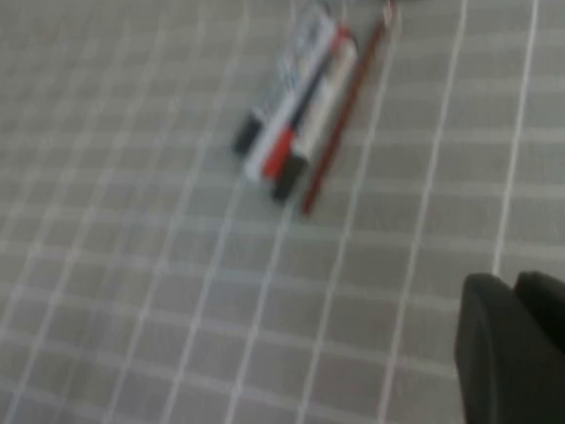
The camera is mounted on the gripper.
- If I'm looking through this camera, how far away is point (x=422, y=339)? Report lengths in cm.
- 33.6 cm
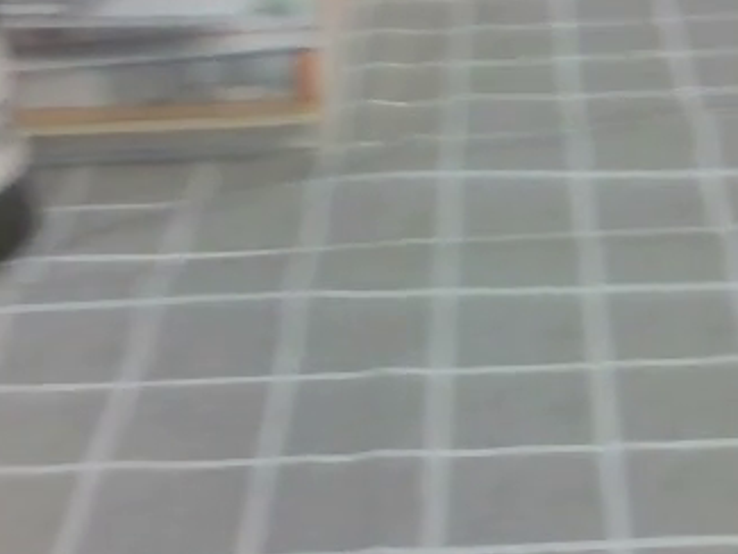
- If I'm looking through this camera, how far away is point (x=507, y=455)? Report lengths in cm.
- 37.0 cm
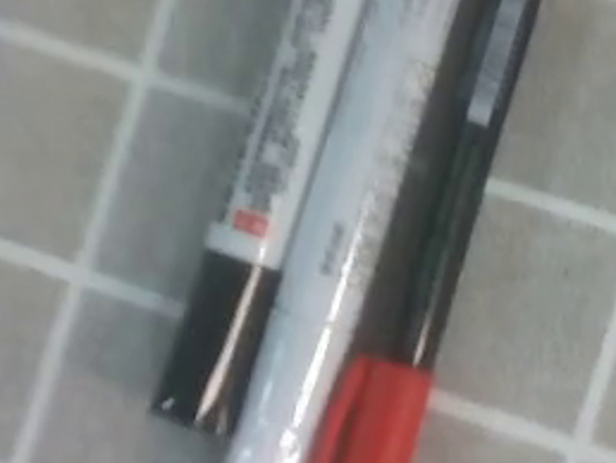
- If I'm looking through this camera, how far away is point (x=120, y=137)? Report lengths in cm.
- 27.3 cm
